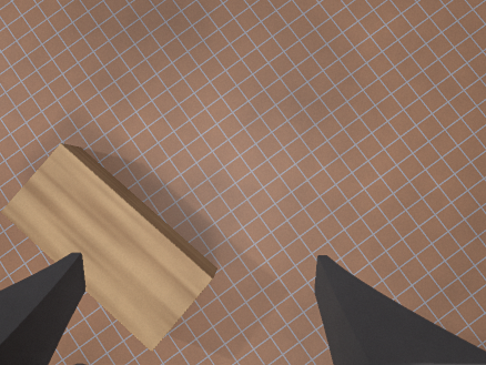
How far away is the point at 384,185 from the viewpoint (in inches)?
7.65

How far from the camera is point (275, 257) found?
19.6 centimetres

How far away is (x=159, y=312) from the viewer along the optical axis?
177mm

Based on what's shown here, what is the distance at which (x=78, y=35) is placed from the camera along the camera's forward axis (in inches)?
7.86

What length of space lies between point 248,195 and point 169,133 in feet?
0.170

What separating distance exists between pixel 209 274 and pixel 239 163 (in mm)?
56

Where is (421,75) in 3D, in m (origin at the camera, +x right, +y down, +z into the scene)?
(0.091, -0.054, 0.194)

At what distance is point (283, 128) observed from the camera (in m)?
0.196

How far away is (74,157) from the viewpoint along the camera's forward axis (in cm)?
17.8

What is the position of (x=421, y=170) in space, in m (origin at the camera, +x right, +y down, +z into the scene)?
(0.089, -0.006, 0.194)

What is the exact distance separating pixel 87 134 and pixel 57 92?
0.092 feet

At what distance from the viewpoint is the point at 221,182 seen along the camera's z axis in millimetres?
197

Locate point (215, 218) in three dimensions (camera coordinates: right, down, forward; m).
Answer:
(-0.014, 0.018, 0.197)

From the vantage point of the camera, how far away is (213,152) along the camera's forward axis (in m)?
0.197

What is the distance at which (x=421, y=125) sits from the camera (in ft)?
0.635
